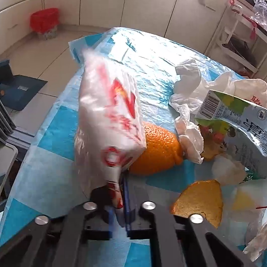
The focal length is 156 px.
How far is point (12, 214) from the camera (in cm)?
10.4
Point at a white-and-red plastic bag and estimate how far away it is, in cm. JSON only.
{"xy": [109, 113], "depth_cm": 9.3}
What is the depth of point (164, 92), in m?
0.21
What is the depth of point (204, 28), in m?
0.84
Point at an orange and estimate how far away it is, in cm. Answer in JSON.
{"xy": [157, 148], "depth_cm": 12.8}
